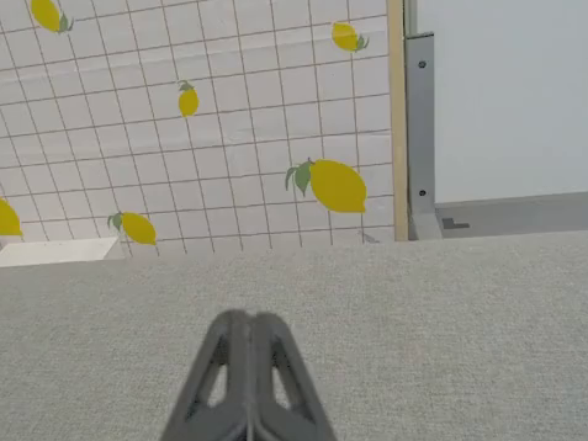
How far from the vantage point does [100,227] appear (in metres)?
1.010

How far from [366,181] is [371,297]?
0.586 meters

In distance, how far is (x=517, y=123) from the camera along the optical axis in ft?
3.469

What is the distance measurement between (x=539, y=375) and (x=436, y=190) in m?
0.863

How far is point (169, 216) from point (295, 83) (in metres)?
0.297

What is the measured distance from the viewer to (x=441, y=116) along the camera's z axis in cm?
106.2

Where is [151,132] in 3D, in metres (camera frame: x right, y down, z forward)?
(-0.219, -0.135, 0.928)

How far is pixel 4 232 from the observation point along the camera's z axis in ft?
3.396

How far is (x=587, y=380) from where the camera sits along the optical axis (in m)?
0.274

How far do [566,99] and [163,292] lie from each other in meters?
0.858

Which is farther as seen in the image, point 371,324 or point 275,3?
point 275,3

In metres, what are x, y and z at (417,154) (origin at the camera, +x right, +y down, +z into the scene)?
(0.201, -0.106, 1.038)

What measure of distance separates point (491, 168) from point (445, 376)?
86.7cm

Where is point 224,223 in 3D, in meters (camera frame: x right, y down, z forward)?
(-0.111, 0.005, 0.984)

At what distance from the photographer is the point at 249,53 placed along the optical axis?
864mm

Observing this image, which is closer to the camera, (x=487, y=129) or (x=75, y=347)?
(x=75, y=347)

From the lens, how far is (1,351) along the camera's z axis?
0.340 meters

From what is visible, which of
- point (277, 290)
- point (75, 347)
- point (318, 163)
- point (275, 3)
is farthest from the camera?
point (318, 163)

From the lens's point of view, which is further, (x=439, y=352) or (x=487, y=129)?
(x=487, y=129)

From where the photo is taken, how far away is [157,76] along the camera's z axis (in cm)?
88.8

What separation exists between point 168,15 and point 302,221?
36.1cm

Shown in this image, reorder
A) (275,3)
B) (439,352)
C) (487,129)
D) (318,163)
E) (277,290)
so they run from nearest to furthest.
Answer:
1. (439,352)
2. (277,290)
3. (275,3)
4. (318,163)
5. (487,129)

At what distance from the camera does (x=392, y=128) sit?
89.1cm
